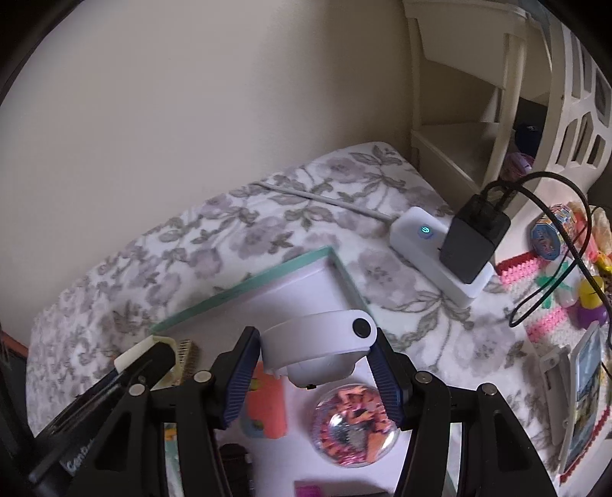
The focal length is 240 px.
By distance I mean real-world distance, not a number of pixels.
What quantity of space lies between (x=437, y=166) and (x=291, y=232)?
0.922ft

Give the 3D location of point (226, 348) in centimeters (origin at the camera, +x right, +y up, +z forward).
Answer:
(-8.6, -8.1, 22.0)

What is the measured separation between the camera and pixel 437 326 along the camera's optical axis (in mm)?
193

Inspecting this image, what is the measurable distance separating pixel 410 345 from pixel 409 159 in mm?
393

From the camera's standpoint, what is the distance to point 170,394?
6.6 centimetres

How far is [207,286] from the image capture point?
0.882ft

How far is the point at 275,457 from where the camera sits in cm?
15.7

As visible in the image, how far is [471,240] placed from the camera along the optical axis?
0.142m

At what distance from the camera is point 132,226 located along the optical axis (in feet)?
1.167

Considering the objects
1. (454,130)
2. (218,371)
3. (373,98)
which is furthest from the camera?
(454,130)

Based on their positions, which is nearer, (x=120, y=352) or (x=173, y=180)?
(x=120, y=352)

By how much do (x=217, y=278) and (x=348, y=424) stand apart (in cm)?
21.6

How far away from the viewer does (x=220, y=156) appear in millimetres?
331

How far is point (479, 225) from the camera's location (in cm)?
13.3

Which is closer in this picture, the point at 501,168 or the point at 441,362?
the point at 441,362

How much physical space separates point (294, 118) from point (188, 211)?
0.772 feet

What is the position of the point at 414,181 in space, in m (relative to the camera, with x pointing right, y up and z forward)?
(0.148, 0.124, 0.295)

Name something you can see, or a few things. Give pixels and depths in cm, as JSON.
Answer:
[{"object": "white rounded gadget", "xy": [319, 344], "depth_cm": 9.3}, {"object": "cream shelf", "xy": [478, 126], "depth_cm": 36.3}, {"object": "black charger", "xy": [472, 241], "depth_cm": 14.1}, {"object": "glittery dome", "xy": [354, 423], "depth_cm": 14.5}, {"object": "white power strip", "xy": [421, 237], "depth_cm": 21.3}]
